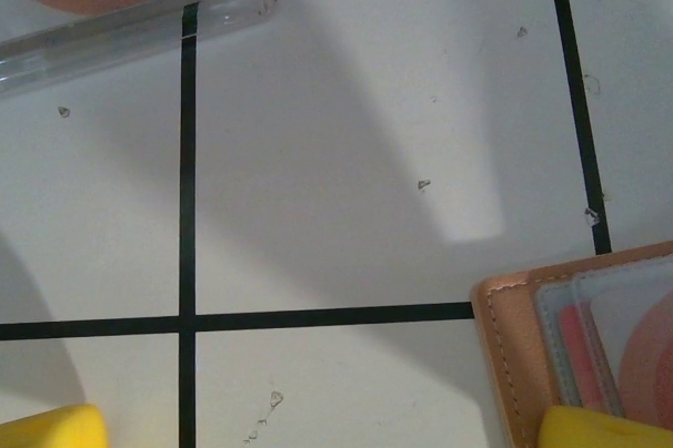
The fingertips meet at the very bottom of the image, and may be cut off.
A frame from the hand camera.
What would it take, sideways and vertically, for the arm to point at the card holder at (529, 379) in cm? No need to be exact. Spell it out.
right five centimetres; up one centimetre
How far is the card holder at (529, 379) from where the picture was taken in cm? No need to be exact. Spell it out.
ten centimetres
